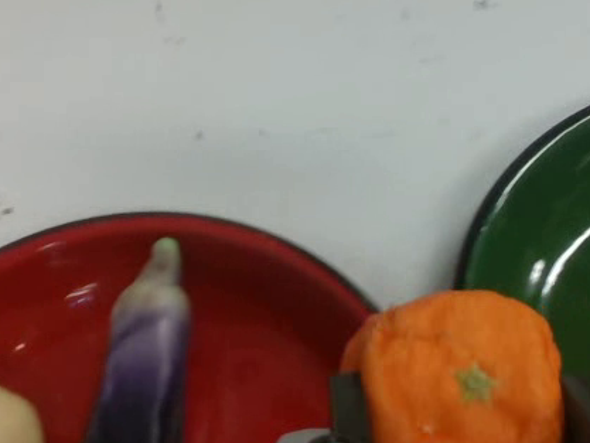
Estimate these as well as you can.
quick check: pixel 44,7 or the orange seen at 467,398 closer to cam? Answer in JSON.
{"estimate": "orange seen at 467,398"}
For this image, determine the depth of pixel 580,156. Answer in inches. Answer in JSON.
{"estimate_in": 13.4}
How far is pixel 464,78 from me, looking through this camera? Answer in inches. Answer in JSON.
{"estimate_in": 15.6}
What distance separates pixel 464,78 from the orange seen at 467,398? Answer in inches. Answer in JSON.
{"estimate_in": 10.0}
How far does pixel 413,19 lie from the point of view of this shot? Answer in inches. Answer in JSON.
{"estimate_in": 16.4}
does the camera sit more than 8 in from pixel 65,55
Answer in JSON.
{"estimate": true}
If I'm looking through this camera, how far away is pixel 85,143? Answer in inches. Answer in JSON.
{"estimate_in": 16.0}
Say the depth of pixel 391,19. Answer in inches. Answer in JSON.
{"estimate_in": 16.4}
